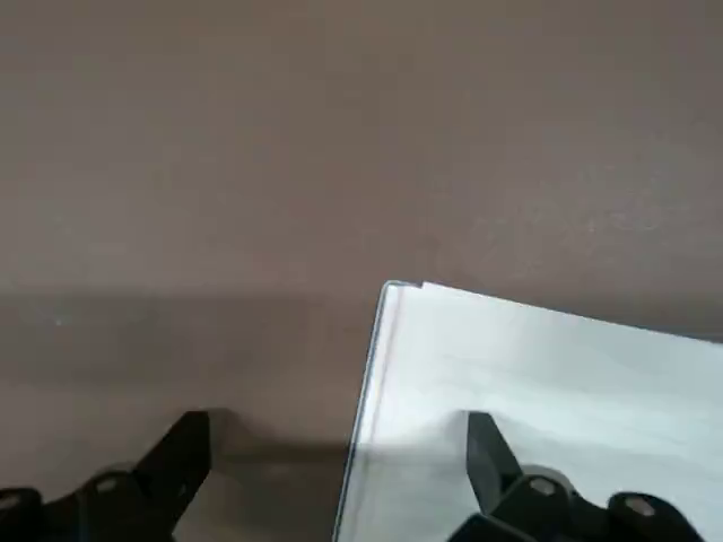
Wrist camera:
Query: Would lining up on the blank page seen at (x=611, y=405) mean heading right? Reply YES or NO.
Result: YES
